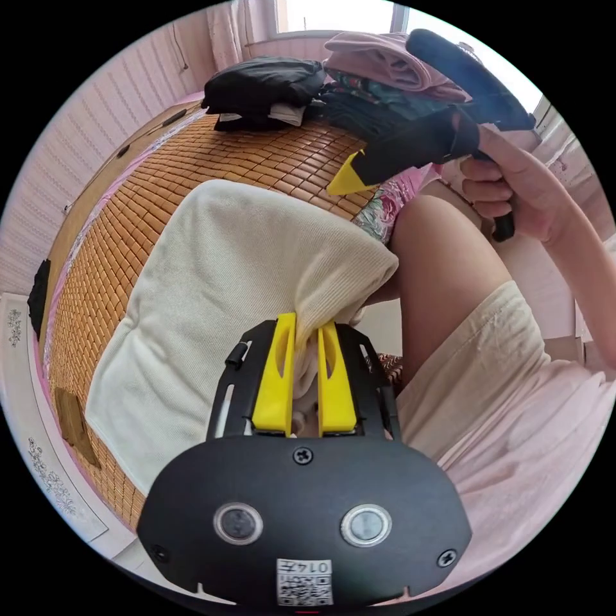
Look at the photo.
Looking through the camera, the white long pants at (224,289) is about 0.22 metres away.
Relative to the camera, the point at (160,219) sits at a depth of 0.33 metres.
In this image, the point at (244,174) is behind the point at (418,224) by roughly 0.06 metres.
Measured from the camera, the point at (181,206) is 0.21 metres away.
In camera coordinates, the point at (412,239) has a depth of 0.29 metres.
The distance separating the white long pants at (224,289) and the point at (354,201) is roughly 0.30 metres.
From the viewpoint of this photo, the point at (354,201) is 0.32 metres away.
